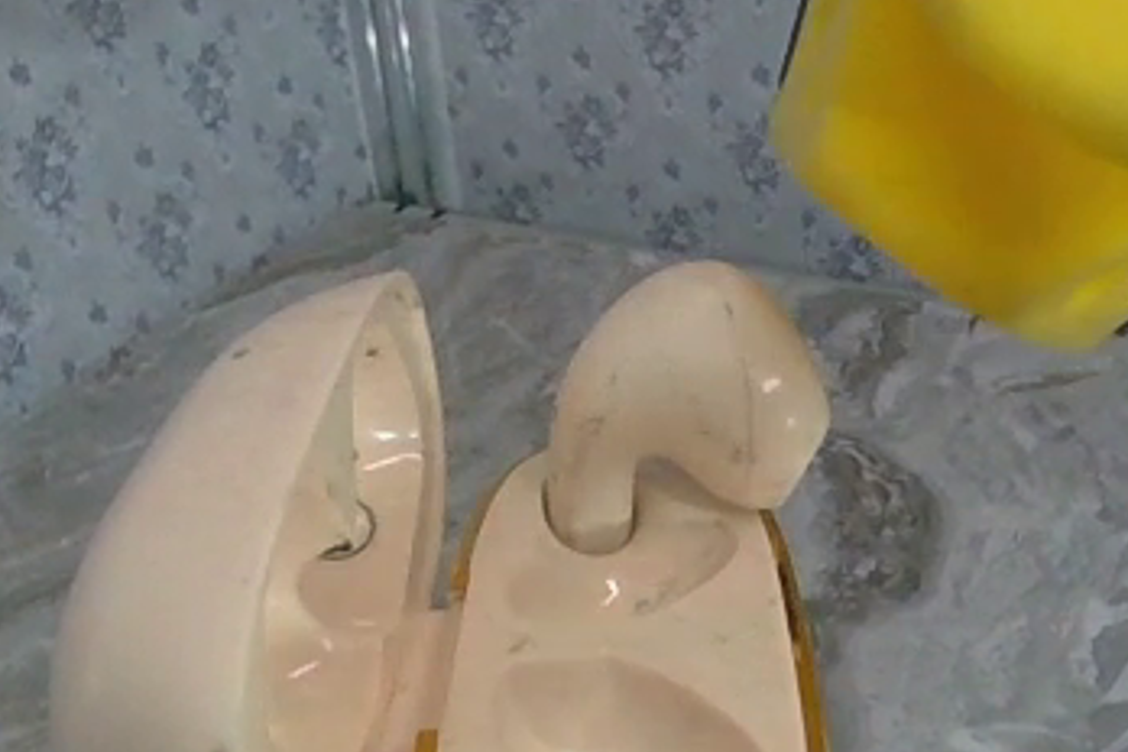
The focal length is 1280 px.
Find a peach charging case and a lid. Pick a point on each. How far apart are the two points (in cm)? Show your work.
Peach charging case: pixel (598, 721), depth ~ 7.2 cm
Lid: pixel (244, 649), depth ~ 6.0 cm
Gap in the image plane ~ 1.8 cm
Depth gap = 7.2 - 6.0 = 1.2 cm
Straight-line distance = sqrt(gap in the image plane**2 + depth gap**2) = sqrt(1.8**2 + 1.2**2) = 2.2 cm
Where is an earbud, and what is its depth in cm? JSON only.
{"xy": [692, 374], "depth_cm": 7.9}
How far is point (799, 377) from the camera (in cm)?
8.0
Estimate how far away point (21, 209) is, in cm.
61.6
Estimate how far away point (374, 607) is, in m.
0.075
